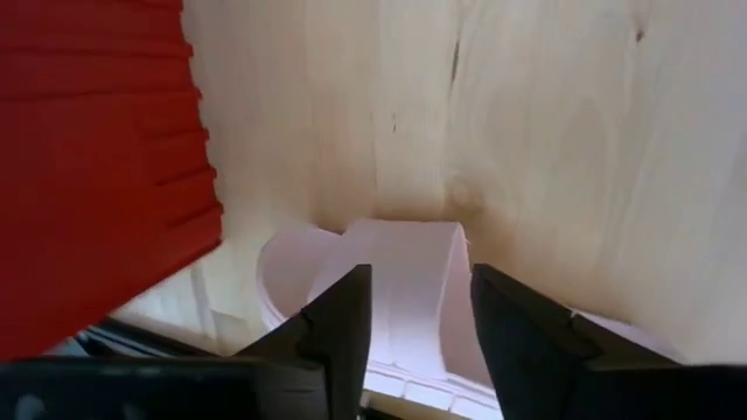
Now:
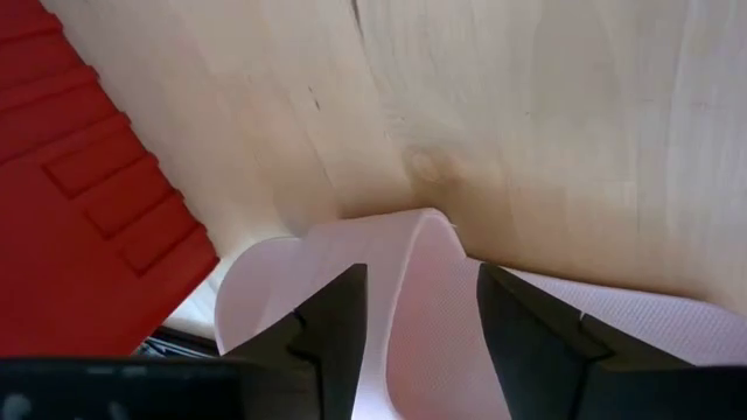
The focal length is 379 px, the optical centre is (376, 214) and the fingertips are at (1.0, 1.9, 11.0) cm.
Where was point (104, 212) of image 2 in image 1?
[157, 164]
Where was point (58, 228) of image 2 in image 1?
[125, 163]
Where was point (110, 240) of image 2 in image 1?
[160, 187]
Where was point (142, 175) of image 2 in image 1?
[192, 145]
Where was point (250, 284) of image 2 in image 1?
[291, 258]
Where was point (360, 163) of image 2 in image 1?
[409, 179]
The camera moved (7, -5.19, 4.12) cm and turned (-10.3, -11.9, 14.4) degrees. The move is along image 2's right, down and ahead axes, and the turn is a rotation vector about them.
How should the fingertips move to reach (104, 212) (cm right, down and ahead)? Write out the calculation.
Same point in image 1: (157, 164)
Lens distortion: small
Corrected for the turn = (157, 164) rotated by (10.3, 11.9, -14.4) degrees = (234, 145)
Parallax in x = 234 - 104 = 130 px
Pixels from centre = 234 - 376 = -142 px
Depth = (focal length * move right - pixels from centre * move ahead) / parallax = (379 * 7 - (-142) * 4.12) / 130 = (2653 - (-585.04)) / 130 = 3238.04 / 130 = 24.9 cm
Right of the camera ~ -18.1 cm
Down from the camera ~ -0.1 cm
Offset = (right, down, depth) - fingertips = (-18.1, -0.1, 24.9) - (1.0, 1.9, 11.0) = (-19.1, -2.0, 13.9) cm
Between the fingers? no
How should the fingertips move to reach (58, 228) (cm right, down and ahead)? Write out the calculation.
Same point in image 1: (125, 163)
Lens distortion: small
Corrected for the turn = (125, 163) rotated by (10.3, 11.9, -14.4) degrees = (209, 152)
Parallax in x = 209 - 58 = 151 px
Pixels from centre = 209 - 376 = -167 px
Depth = (focal length * move right - pixels from centre * move ahead) / parallax = (379 * 7 - (-167) * 4.12) / 151 = (2653 - (-688.04)) / 151 = 3341.04 / 151 = 22.1 cm
Right of the camera ~ -18.8 cm
Down from the camera ~ 0.8 cm
Offset = (right, down, depth) - fingertips = (-18.8, 0.8, 22.1) - (1.0, 1.9, 11.0) = (-19.8, -1.1, 11.1) cm
Between the fingers? no
